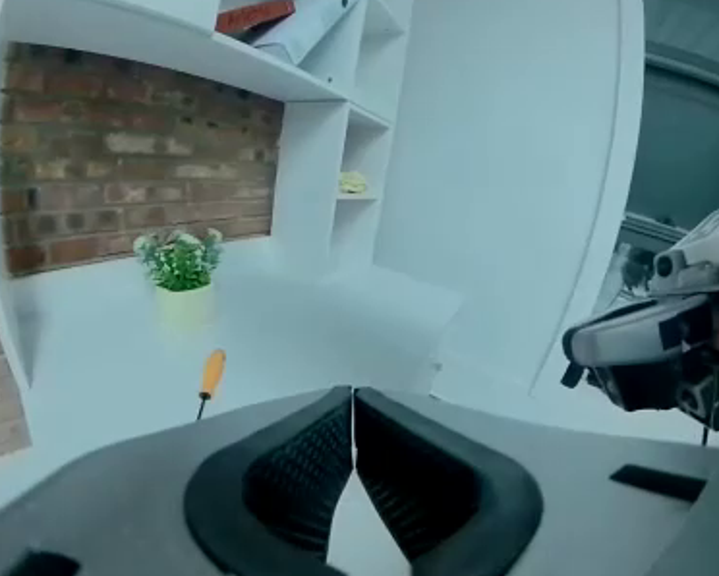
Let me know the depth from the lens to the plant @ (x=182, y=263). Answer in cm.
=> 48.5 centimetres.
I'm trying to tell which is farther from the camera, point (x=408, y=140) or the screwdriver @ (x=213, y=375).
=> Point (x=408, y=140).
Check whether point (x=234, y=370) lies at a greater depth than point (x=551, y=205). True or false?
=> False.
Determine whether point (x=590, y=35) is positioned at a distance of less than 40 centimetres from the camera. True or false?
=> False.
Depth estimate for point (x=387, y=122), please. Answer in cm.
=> 85.1 centimetres.
